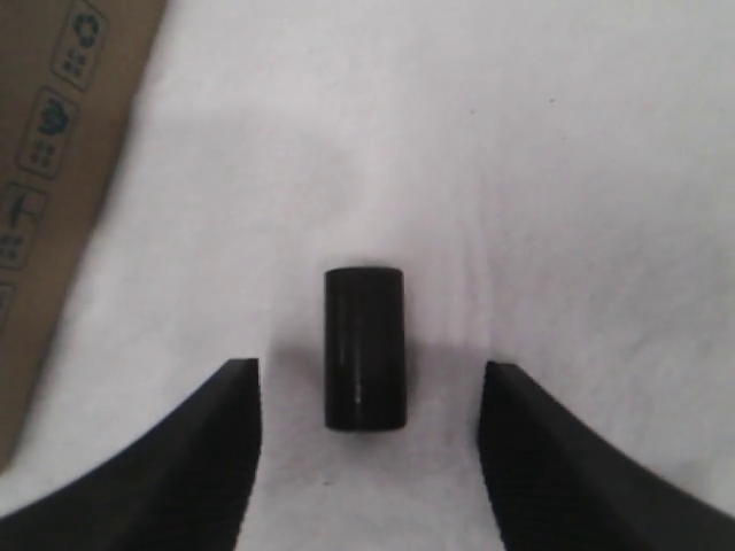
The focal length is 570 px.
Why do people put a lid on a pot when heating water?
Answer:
A lid keeps the heat in, so the water boils sooner.
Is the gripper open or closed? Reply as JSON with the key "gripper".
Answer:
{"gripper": "open"}
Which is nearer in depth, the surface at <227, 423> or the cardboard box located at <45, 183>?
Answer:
the surface at <227, 423>
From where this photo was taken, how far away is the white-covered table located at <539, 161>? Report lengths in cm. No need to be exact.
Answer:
about 12 centimeters
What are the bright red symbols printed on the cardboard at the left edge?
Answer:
The symbols on the cardboard are blue-grey, not bright red, and they include an umbrella and a recycling mark.
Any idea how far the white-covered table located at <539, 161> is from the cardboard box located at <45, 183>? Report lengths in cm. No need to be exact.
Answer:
about 11 centimeters
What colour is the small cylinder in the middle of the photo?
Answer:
The small cylinder is black.
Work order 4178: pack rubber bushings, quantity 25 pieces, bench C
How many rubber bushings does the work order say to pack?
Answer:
The work order says to pack 25 pieces.
